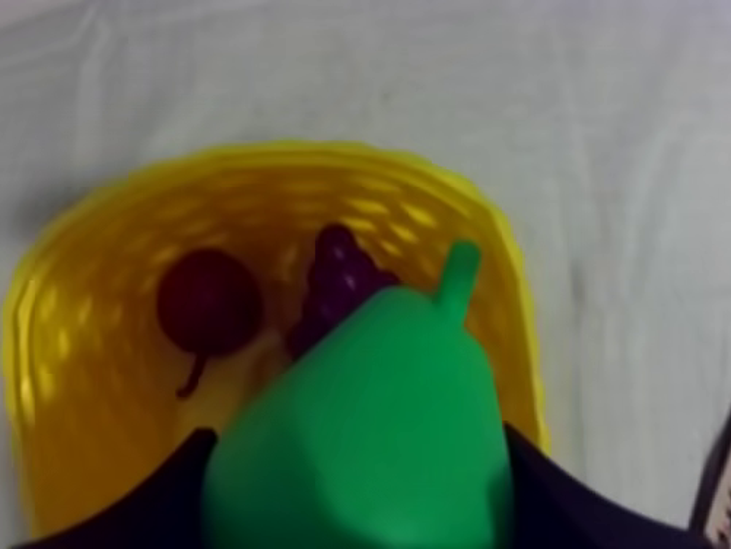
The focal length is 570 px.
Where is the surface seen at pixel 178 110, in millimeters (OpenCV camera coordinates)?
(-112, -99, 317)

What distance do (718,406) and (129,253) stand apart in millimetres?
349

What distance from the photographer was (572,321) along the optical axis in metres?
0.307

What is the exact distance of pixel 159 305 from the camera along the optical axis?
26.3 centimetres

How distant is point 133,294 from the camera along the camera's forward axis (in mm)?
253

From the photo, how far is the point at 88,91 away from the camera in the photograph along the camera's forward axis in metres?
0.319

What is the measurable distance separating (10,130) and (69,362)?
19.7 centimetres

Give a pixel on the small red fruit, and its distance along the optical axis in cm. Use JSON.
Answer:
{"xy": [209, 300], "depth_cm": 26.2}

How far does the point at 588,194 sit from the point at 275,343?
199 millimetres

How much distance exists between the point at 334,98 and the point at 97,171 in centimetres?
15.2

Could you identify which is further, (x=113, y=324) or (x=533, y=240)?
(x=533, y=240)

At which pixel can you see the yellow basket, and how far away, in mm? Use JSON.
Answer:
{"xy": [37, 365], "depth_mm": 204}

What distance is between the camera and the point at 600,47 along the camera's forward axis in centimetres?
32.3

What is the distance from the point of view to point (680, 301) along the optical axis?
30.8 centimetres

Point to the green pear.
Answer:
[362, 411]

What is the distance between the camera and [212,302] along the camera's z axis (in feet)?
0.862

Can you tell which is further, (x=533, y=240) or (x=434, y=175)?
(x=533, y=240)

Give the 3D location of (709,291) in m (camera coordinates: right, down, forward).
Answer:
(0.218, 0.010, 0.308)

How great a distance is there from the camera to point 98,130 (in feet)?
1.040
